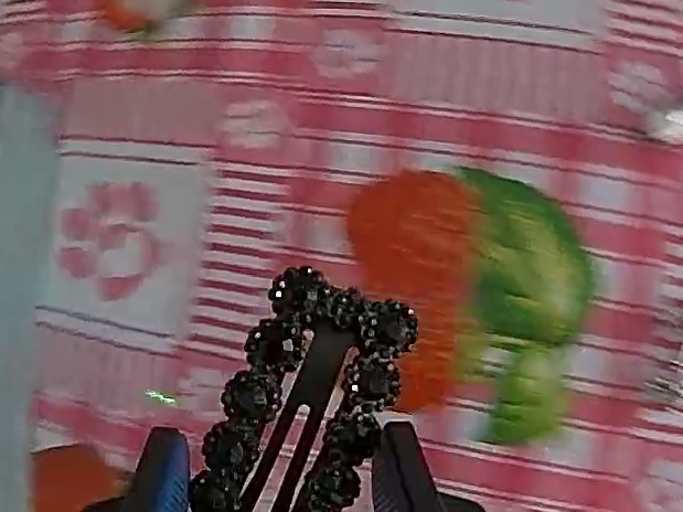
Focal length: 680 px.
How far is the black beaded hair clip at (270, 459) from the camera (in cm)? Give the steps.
True size ≈ 3.1 cm
Opposite edges: (207, 433), (356, 495)
Size in the image = √((356 − 207)² + (495 − 433)²) = 161 px
Distance = focal length × true size / size in the image = 680 × 3.1 / 161 = 13.1 cm
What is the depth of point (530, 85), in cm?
20.4
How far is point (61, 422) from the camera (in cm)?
25.4
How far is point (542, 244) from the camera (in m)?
0.200
